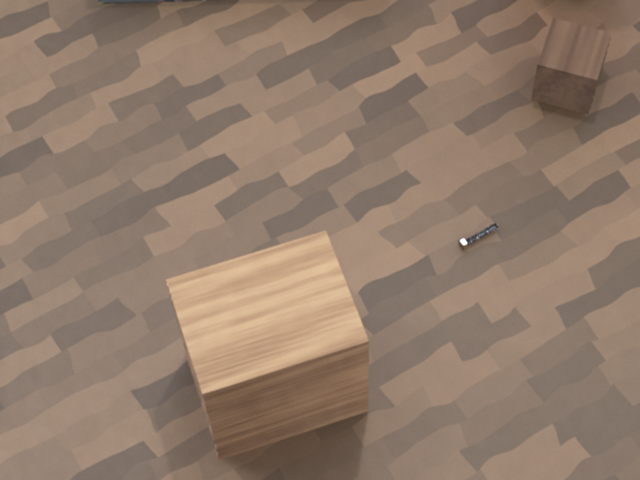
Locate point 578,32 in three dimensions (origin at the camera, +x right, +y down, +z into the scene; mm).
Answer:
(116, -93, 632)

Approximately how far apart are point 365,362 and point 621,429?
116 millimetres

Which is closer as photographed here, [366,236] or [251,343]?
[251,343]

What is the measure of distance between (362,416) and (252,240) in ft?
0.313

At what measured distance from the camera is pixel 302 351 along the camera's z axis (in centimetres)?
51.5

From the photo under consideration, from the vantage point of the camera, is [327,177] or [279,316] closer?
[279,316]

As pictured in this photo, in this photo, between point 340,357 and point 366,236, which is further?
point 366,236

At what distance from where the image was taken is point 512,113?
64.5cm

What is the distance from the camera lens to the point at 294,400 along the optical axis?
0.541 m

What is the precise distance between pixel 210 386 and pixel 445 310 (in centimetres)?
13.1

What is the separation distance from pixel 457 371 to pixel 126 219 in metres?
0.161

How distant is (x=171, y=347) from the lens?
1.944 feet

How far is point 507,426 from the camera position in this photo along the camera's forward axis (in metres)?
0.571

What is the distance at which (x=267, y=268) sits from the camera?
1.744ft

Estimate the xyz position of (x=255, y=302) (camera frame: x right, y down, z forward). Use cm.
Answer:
(-2.4, 2.3, 52.5)

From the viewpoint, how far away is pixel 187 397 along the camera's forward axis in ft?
1.907

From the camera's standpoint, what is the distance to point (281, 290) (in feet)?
1.728

